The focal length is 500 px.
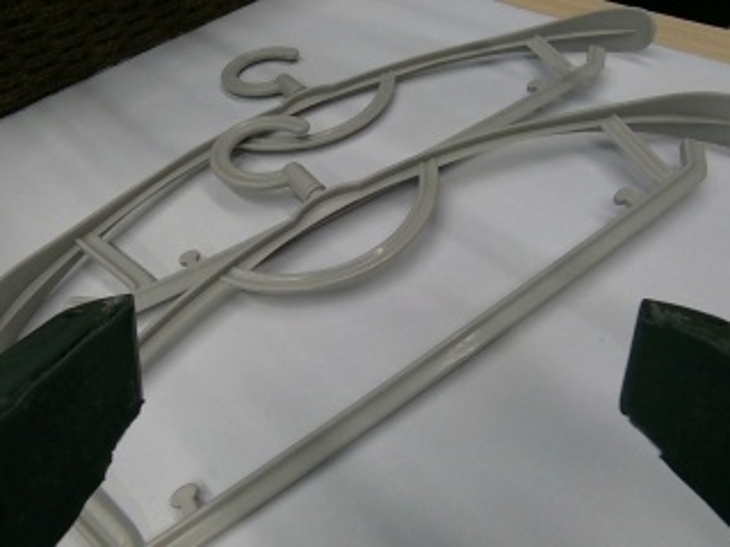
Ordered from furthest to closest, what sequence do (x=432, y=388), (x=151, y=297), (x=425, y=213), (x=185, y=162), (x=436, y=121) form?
(x=436, y=121) → (x=185, y=162) → (x=425, y=213) → (x=151, y=297) → (x=432, y=388)

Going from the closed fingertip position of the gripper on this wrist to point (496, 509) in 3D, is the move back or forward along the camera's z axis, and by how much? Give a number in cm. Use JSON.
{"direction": "forward", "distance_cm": 5.5}

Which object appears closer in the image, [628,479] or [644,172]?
[628,479]

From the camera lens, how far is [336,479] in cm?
17.5

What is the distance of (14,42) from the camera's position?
318 mm

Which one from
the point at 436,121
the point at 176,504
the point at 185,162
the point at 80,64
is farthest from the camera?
the point at 80,64

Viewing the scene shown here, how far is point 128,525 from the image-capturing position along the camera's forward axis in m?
0.16

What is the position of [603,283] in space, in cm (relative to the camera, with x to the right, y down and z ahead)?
(10.5, 0.5, 22.6)

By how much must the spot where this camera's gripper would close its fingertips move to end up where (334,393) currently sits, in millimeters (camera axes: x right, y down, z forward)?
(-13, 41, 83)

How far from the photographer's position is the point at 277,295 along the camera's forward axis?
228 mm

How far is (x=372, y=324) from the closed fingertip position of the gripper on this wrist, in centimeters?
10.5

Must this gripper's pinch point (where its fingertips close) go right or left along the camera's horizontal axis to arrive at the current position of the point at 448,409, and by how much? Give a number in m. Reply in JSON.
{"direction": "right", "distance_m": 0.030}

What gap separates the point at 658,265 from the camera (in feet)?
0.76

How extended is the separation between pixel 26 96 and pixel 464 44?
0.31m

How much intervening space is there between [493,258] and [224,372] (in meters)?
0.13

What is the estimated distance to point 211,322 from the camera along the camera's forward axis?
0.721 feet

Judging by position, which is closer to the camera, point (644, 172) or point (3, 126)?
point (644, 172)

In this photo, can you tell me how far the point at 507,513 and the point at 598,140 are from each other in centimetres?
21.7

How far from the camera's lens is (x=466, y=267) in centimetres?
23.4

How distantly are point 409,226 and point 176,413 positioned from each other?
0.433ft

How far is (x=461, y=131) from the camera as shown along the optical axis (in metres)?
0.30

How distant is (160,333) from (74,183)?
5.49 inches

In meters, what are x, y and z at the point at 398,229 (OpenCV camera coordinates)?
(0.015, -0.021, 0.239)

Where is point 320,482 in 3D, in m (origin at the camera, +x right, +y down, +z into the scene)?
(-0.016, 0.074, 0.174)

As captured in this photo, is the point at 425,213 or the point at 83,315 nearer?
the point at 83,315

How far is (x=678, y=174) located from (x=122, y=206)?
285mm

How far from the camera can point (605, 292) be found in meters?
0.22
